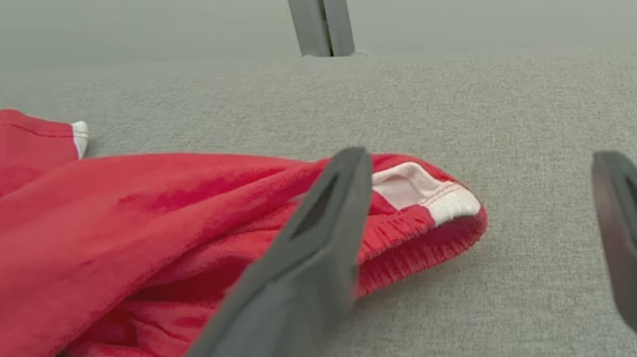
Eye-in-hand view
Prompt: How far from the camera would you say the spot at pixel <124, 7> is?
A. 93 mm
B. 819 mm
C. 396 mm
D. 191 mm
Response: B.

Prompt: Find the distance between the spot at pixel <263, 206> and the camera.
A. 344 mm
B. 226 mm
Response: B.

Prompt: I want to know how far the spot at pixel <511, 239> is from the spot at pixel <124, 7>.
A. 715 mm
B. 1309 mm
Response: A.

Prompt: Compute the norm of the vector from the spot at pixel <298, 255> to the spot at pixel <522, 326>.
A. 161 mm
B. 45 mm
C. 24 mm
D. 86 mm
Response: A.

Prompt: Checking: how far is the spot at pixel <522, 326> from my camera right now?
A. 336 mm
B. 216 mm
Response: B.

